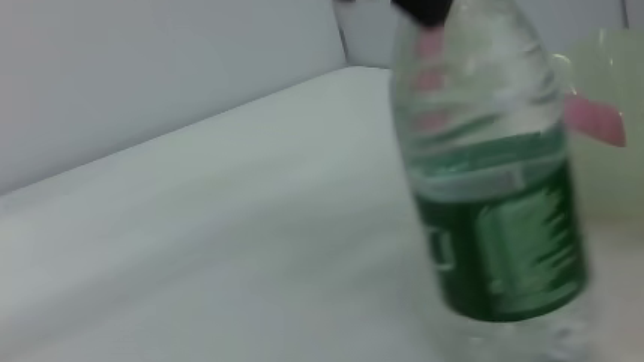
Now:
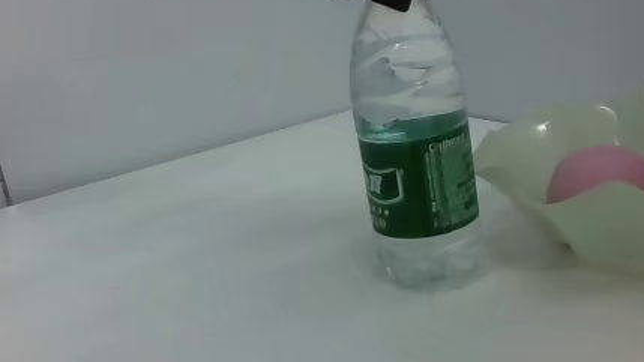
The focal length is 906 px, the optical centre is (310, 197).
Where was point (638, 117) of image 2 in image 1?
[594, 63]
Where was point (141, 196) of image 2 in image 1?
[116, 177]
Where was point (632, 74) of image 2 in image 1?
[588, 19]
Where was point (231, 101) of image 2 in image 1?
[198, 75]
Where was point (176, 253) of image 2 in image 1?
[152, 233]
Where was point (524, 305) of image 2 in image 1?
hidden
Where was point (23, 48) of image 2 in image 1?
out of view
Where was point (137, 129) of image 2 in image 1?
[106, 111]
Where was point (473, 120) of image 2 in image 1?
hidden
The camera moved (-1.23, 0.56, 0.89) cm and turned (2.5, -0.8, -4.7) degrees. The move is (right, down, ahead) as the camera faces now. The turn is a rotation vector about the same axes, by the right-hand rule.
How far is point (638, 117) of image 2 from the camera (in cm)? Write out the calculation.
In image 1: (594, 63)
Lens distortion: small
Without the rotation = (594, 63) rotated by (-2.5, 0.8, 4.7) degrees = (615, 127)
Shift in x = 615 - 638 = -23 px
Pixels from centre = 615 - 310 = 305 px
Depth = (focal length · move right - pixels from centre · move ahead) / shift = (906 · (-1.23) - 305 · 0.89) / (-23) = (-1114.38 - 271.45) / (-23) = -1385.83 / (-23) = 60.3 cm
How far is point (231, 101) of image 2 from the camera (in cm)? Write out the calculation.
In image 1: (198, 75)
Lens distortion: small
Without the rotation = (198, 75) rotated by (-2.5, 0.8, 4.7) degrees = (220, 107)
Shift in x = 220 - 231 = -11 px
Pixels from centre = 220 - 310 = -90 px
Depth = (focal length · move right - pixels from centre · move ahead) / shift = (906 · (-1.23) - (-90) · 0.89) / (-11) = (-1114.38 - (-80.1)) / (-11) = -1034.28 / (-11) = 94.0 cm
